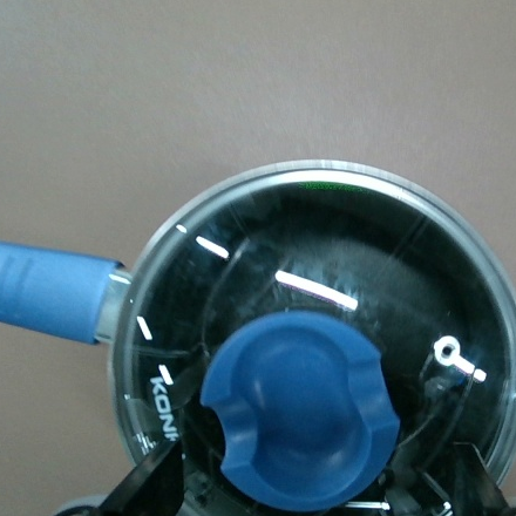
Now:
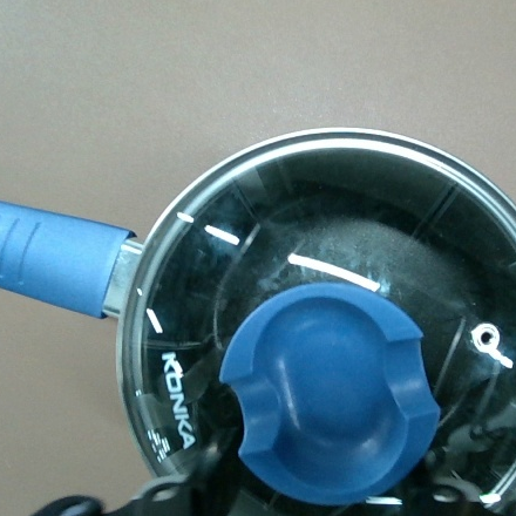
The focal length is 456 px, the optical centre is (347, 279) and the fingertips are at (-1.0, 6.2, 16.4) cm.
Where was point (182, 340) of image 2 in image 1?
[170, 348]
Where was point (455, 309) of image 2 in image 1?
[421, 324]
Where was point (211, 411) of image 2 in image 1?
[197, 418]
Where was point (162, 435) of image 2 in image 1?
[151, 438]
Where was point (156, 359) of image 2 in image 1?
[146, 365]
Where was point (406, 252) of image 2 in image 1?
[383, 270]
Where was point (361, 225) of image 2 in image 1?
[345, 244]
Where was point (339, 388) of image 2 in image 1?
[310, 406]
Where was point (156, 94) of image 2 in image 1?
[154, 107]
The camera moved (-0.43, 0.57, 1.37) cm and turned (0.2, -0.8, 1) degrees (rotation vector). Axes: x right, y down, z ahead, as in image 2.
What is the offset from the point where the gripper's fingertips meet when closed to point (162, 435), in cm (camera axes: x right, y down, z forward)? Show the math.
Match in image 1: (151, 438)
Lens distortion: small
Corrected for the turn = (151, 438) rotated by (-0.2, 0.8, -1) degrees = (161, 442)
Disparity in y = 442 − 435 = 7 px, too small to triangulate
Depth ≈ 16.7 cm
Right of the camera = (x − centre x) × depth / focal length = (162 − 347) × 16.7 / 456 = -6.8 cm
Down from the camera = (y − centre y) × depth / focal length = (435 − 279) × 16.7 / 456 = 5.7 cm
From the fingertips = (right, down, depth) − fingertips = (-6.8, 5.7, 16.7) − (-1.0, 6.2, 16.4) = (-5.8, -0.5, 0.3) cm
Is that point where the fingertips would close? no
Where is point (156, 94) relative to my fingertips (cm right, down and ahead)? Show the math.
Match in image 1: (154, 107)
Lens distortion: small
Corrected for the turn = (154, 107) rotated by (-0.2, 0.8, -1) degrees = (159, 113)
Disparity in y = 113 − 94 = 19 px
Pixels from centre = 113 − 279 = -166 px
Depth = (focal length × move down − pixels from centre × move ahead) / disparity = (456 × 0.57 − (-166) × 1.37) / 19 = (259.92 − (-227.42)) / 19 = 487.34 / 19 = 25.6 cm
Right of the camera = (x − centre x) × depth / focal length = (156 − 347) × 25.6 / 456 = -10.7 cm
Down from the camera = (y − centre y) × depth / focal length = (94 − 279) × 25.6 / 456 = -10.4 cm
From the fingertips = (right, down, depth) − fingertips = (-10.7, -10.4, 25.6) − (-1.0, 6.2, 16.4) = (-9.7, -16.6, 9.2) cm
Is that point where the fingertips would close? no
